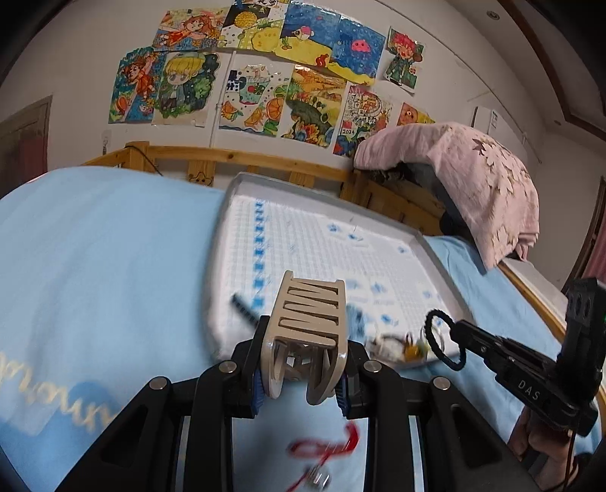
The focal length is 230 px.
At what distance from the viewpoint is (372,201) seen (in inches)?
40.48

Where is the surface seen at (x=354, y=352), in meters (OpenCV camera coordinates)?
(0.023, 0.037, 0.091)

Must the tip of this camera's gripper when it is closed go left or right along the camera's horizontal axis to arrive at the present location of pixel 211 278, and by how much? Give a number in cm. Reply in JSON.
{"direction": "left", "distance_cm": 6.9}

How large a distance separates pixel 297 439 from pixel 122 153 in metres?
1.020

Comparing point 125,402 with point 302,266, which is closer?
point 125,402

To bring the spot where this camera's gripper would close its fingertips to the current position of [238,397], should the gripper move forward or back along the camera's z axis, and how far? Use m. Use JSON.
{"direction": "back", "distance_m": 0.066}

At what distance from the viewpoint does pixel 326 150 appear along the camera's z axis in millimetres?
1013

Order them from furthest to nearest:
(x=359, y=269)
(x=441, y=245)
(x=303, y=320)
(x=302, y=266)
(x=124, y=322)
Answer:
(x=441, y=245) → (x=359, y=269) → (x=302, y=266) → (x=124, y=322) → (x=303, y=320)

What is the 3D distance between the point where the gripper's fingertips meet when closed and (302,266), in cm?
12.9

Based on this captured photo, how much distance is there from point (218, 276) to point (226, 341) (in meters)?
0.057

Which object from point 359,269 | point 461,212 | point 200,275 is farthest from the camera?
point 461,212

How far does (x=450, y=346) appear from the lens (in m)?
0.254

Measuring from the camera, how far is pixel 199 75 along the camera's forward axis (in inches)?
26.37

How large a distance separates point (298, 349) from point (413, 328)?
0.695 ft

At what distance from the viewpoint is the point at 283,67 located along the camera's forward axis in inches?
29.08

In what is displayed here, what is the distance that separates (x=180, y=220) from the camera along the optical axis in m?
0.209

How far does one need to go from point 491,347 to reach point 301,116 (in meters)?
1.065

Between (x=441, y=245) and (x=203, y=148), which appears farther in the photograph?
(x=203, y=148)

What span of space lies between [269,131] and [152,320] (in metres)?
0.985

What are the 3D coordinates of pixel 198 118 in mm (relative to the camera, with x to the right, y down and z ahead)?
(-431, -620, 787)

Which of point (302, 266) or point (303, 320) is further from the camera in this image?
point (302, 266)

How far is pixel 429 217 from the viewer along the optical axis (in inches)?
27.21

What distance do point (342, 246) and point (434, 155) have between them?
48.4cm

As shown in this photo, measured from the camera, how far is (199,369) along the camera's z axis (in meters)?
0.147

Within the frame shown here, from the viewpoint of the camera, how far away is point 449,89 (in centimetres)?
89.1

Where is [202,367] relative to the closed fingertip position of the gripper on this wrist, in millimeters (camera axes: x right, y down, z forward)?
(-71, 42, 19)

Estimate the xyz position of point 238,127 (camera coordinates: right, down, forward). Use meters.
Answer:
(-0.266, -0.590, 0.859)
